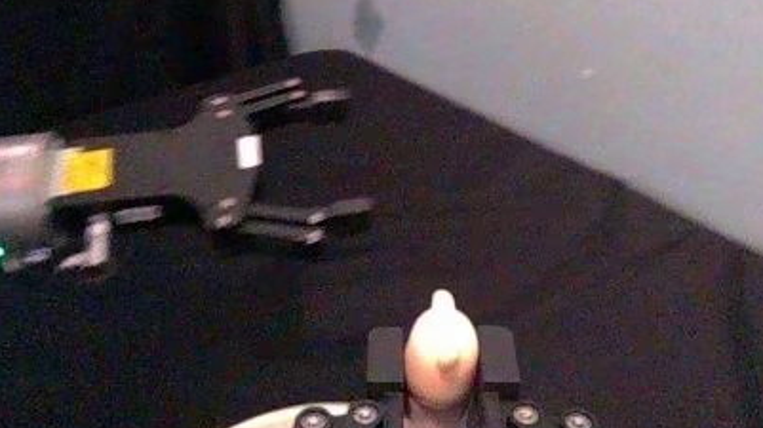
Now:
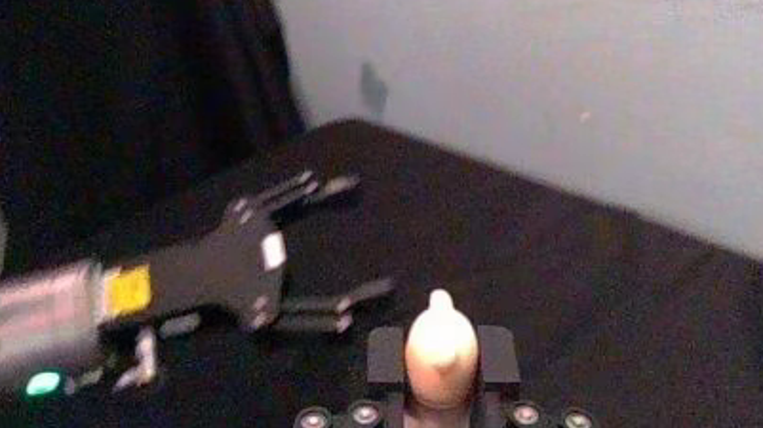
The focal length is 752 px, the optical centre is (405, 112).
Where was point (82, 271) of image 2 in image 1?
[40, 142]
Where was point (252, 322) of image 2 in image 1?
[216, 221]
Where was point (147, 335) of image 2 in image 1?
[101, 220]
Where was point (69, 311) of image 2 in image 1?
[20, 181]
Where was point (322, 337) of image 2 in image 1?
[290, 246]
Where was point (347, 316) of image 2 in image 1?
[319, 229]
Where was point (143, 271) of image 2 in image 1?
[106, 152]
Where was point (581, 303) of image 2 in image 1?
[551, 258]
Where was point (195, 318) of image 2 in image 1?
[155, 209]
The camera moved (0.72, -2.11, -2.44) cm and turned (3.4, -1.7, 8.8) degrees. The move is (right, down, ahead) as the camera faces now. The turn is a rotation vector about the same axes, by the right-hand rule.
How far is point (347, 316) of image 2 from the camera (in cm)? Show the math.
Same point in image 1: (319, 229)
Lens distortion: small
With the camera's turn undone = (319, 229) rotated by (-3.4, 1.7, -8.8) degrees = (363, 285)
Disparity in y = 285 - 316 = -31 px
Pixels from centre = 285 - 112 = 173 px
Depth = (focal length × move down - pixels from centre × move ahead) / disparity = (752 × (-2.11) - 173 × (-2.44)) / (-31) = (-1586.72 - (-422.12)) / (-31) = -1164.6 / (-31) = 37.6 cm
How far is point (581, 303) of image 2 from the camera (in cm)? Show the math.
Same point in image 1: (551, 258)
Lens distortion: small
With the camera's turn undone = (551, 258) rotated by (-3.4, 1.7, -8.8) degrees = (601, 279)
Disparity in y = 279 - 303 = -24 px
Pixels from centre = 279 - 112 = 167 px
Depth = (focal length × move down - pixels from centre × move ahead) / disparity = (752 × (-2.11) - 167 × (-2.44)) / (-24) = (-1586.72 - (-407.48)) / (-24) = -1179.24 / (-24) = 49.1 cm
